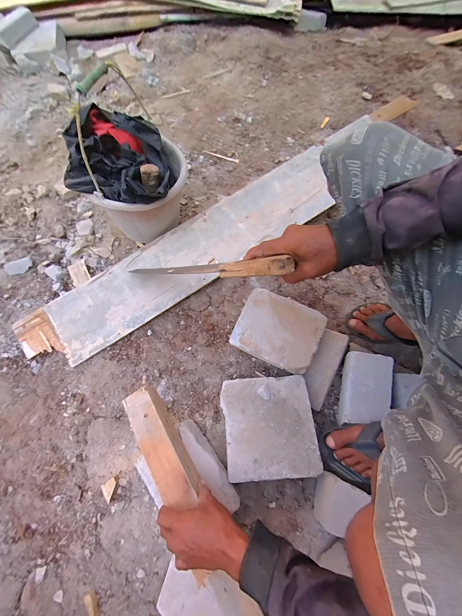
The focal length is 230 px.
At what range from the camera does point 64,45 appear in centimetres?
117.1

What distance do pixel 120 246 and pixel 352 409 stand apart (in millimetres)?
777

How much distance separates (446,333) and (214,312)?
1.624 feet

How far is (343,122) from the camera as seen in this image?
95.0 centimetres

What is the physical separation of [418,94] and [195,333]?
52.04 inches

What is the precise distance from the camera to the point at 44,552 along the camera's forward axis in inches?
20.12

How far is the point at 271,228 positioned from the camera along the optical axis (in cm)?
70.9

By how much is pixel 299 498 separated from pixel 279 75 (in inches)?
61.55

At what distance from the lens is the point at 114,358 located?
63.6 centimetres

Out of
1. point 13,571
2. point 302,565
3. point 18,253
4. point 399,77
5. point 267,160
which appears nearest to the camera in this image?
point 302,565

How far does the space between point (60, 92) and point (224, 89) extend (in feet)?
2.391

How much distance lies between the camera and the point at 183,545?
34.3 cm

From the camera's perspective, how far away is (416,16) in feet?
4.061

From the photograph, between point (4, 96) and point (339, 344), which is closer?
point (339, 344)

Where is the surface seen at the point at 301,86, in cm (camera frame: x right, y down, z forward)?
(30.4, -96.0, 101.6)

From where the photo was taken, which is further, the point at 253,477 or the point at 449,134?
the point at 449,134

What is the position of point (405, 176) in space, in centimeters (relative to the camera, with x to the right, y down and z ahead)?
(23.8, -18.1, 32.4)

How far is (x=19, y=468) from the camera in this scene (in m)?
0.555

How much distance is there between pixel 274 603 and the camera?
0.284 meters

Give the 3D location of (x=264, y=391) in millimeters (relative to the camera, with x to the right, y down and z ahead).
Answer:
(74, 187, 530)

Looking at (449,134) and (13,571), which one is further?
(449,134)

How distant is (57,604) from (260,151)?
4.526 ft

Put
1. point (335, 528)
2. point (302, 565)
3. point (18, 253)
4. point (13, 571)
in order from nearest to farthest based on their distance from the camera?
point (302, 565), point (335, 528), point (13, 571), point (18, 253)
